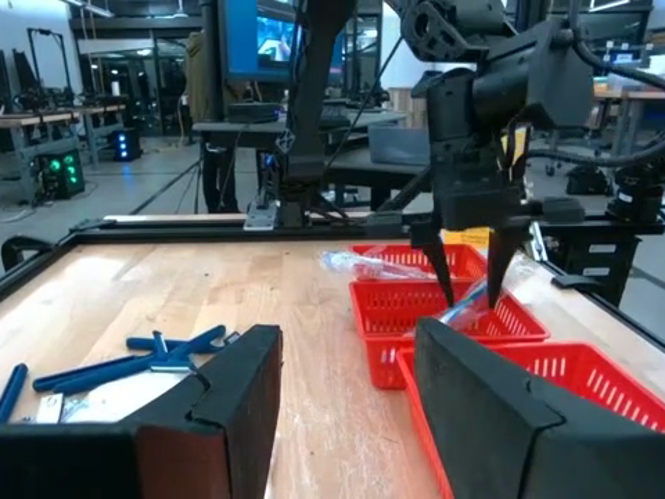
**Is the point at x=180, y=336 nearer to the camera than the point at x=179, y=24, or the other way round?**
the point at x=180, y=336

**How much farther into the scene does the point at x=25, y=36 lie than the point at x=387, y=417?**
approximately 359 cm

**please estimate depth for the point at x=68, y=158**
approximately 371 cm

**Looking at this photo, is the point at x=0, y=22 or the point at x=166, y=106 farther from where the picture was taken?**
the point at x=166, y=106

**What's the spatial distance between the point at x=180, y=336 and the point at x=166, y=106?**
approximately 493 cm

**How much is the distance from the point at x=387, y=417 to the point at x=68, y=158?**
approximately 418 cm

